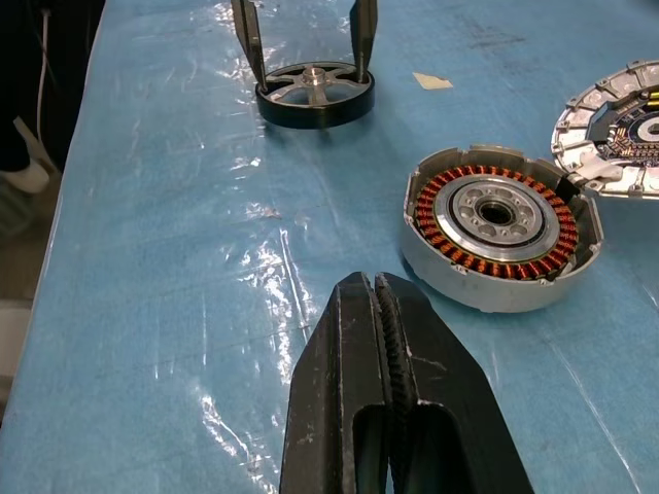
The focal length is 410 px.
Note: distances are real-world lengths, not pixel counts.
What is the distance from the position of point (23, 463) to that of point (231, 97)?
10.43 inches

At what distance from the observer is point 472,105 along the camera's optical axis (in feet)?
1.009

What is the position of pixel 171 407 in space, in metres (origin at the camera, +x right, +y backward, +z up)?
(-0.066, -0.177, -0.068)

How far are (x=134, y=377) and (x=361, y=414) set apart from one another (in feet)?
0.522

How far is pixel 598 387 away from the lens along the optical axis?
0.171 meters

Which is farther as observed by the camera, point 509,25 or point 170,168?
point 509,25

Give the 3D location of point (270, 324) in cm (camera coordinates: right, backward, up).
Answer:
(-2.5, -19.6, -3.6)

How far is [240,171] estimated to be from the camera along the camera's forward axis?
10.57 inches

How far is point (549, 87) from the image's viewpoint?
32.2cm

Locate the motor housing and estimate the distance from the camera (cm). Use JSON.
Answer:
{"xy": [499, 223], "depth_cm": 19.5}

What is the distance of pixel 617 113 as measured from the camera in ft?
0.691

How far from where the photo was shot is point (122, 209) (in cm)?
25.4

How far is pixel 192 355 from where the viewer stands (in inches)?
7.55

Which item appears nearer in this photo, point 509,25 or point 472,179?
point 472,179

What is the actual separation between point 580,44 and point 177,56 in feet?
1.206

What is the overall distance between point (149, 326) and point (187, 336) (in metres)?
0.021

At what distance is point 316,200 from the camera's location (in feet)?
0.816

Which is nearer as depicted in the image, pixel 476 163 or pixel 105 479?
pixel 105 479
